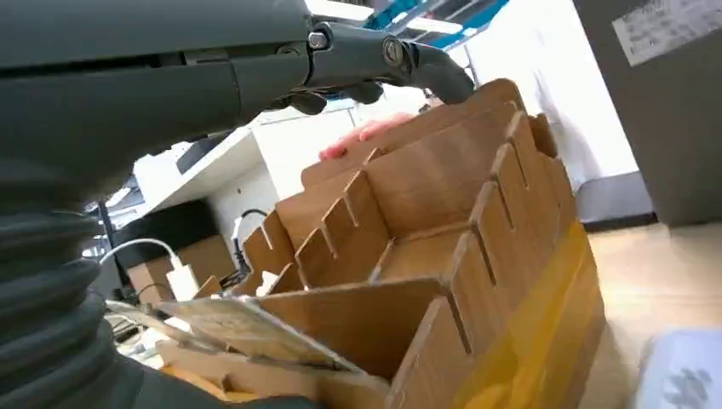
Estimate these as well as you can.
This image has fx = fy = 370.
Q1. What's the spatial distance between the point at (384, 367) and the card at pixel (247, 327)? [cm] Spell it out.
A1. five centimetres

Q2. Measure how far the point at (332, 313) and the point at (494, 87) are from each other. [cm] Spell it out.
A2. thirteen centimetres

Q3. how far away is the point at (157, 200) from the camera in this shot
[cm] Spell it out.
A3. eighty-five centimetres

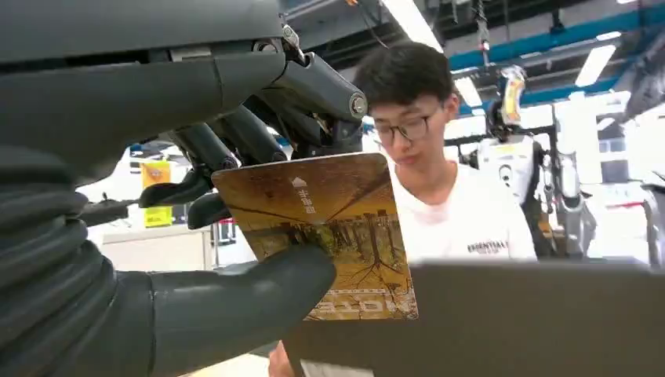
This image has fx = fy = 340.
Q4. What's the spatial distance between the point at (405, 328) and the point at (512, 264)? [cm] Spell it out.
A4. eight centimetres

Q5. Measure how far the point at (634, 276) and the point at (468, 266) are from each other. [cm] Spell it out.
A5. seven centimetres

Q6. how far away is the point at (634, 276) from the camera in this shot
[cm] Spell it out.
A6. sixteen centimetres

